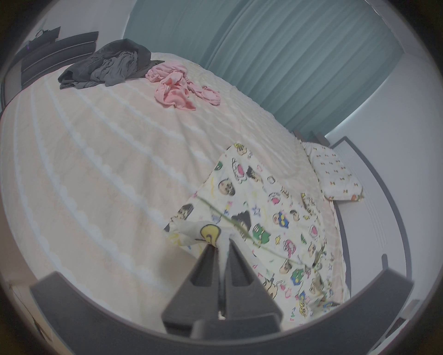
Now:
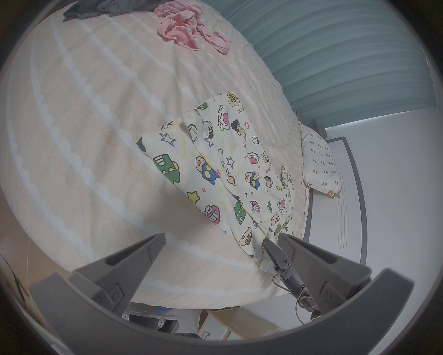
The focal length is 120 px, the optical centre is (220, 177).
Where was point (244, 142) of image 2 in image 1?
[263, 187]
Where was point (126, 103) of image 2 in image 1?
[149, 181]
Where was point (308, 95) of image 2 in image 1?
[299, 112]
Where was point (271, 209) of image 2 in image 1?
[305, 240]
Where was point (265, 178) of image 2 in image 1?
[291, 213]
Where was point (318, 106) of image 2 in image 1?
[311, 119]
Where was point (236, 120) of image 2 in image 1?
[249, 167]
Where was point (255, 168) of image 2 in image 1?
[279, 207]
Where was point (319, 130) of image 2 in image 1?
[320, 140]
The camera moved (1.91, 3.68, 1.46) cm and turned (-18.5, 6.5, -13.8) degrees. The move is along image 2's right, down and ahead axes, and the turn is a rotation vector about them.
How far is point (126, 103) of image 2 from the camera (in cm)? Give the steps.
Match in image 1: (149, 181)
Lens distortion: too large to triangulate
Depth ≈ 13.8 cm
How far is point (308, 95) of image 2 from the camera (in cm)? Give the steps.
Match in image 1: (299, 112)
Lens distortion: too large to triangulate
Depth ≈ 100.0 cm
